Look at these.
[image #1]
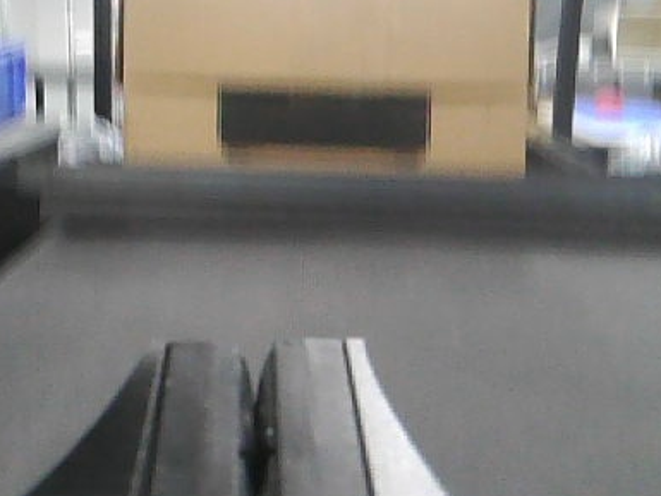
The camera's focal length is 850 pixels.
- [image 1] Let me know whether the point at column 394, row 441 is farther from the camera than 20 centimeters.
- nope
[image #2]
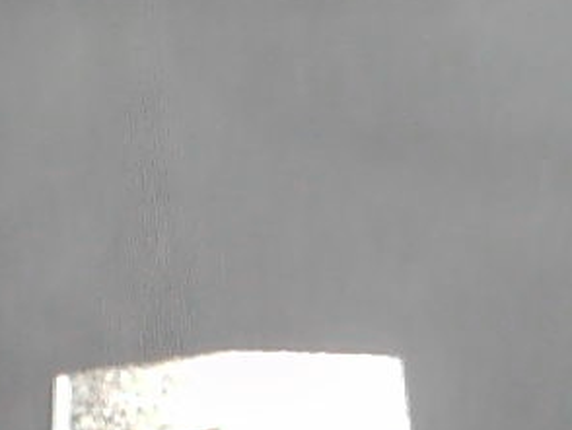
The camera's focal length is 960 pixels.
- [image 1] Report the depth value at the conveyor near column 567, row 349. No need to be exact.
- 68 centimeters, roughly.
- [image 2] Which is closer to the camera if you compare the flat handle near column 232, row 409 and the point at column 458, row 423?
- It looks like the flat handle near column 232, row 409 is nearer.
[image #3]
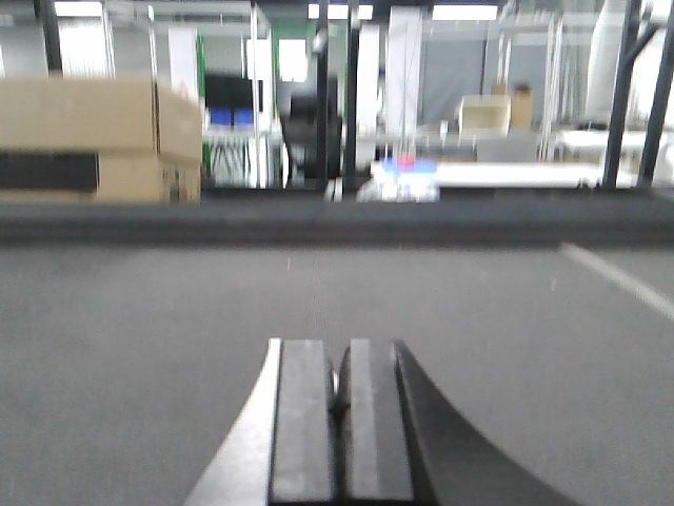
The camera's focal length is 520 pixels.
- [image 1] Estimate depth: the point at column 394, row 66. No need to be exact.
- It's 92 centimeters away.
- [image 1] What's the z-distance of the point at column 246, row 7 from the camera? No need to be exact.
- Approximately 90 centimeters.
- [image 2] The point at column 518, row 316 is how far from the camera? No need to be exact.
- 53 centimeters, roughly.
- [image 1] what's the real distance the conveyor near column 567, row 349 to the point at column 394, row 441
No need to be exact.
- It's about 62 centimeters.
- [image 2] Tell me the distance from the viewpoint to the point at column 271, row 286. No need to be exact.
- That's 54 centimeters.
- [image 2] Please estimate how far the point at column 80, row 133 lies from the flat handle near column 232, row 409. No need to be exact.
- About 53 centimeters, straight-line.
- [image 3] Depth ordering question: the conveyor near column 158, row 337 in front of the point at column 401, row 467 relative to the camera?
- nope
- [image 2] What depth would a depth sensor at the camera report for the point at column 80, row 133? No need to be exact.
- Somewhere near 63 centimeters.
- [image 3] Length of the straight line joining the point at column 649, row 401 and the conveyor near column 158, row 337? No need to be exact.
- Roughly 48 centimeters in a straight line.
